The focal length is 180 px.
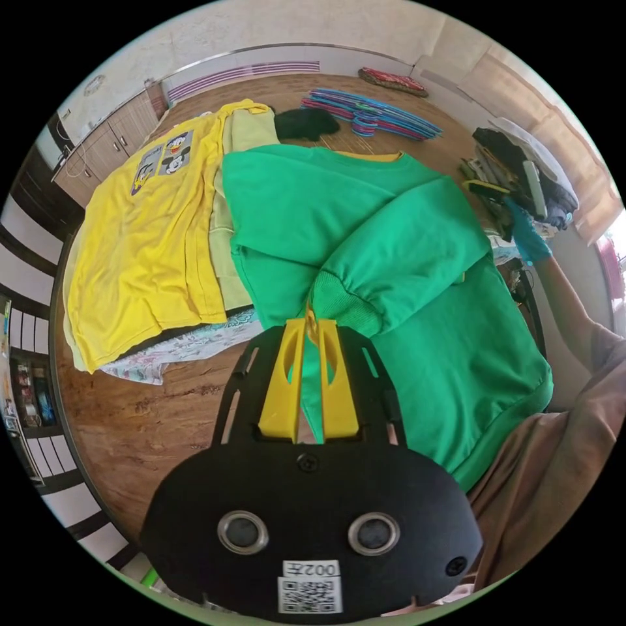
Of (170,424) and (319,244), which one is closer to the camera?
(319,244)

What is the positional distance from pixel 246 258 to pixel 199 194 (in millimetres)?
199

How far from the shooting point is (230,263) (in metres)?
0.231

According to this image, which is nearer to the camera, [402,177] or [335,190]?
[335,190]

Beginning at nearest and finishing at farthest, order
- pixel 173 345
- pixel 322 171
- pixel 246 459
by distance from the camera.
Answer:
pixel 246 459
pixel 322 171
pixel 173 345

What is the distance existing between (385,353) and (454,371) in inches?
4.91

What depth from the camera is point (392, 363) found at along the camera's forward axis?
0.743 ft

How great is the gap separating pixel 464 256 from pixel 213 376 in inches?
39.35

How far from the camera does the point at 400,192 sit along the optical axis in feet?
1.017

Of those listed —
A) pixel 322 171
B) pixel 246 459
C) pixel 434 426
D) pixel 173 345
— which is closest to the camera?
pixel 246 459

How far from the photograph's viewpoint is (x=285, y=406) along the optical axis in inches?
2.70

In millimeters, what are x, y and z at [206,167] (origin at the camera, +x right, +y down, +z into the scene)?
(-221, -305, 257)

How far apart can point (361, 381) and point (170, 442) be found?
1.217m

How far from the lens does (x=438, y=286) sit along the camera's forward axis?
0.251 metres

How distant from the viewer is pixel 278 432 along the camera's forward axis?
0.060 meters

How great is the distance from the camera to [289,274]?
22.6 centimetres

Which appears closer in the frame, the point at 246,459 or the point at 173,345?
the point at 246,459

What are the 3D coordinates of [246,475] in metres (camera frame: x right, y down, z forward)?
(-0.021, 0.047, 0.041)

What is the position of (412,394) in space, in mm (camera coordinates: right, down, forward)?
(129, 100, 212)

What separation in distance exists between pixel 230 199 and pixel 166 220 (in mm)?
138

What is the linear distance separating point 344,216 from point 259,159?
0.584 ft

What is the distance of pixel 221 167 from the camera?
0.252 m

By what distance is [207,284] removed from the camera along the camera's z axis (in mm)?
234
